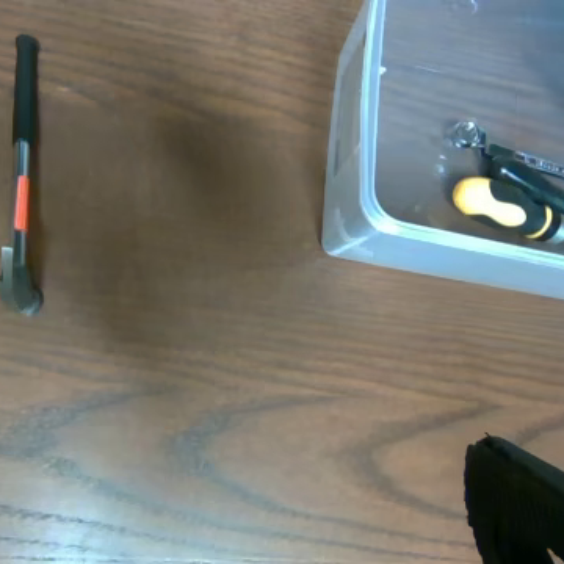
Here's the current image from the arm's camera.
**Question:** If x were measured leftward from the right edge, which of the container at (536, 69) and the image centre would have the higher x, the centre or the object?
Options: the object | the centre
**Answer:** the centre

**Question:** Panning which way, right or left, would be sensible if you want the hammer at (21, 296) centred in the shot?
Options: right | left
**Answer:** left

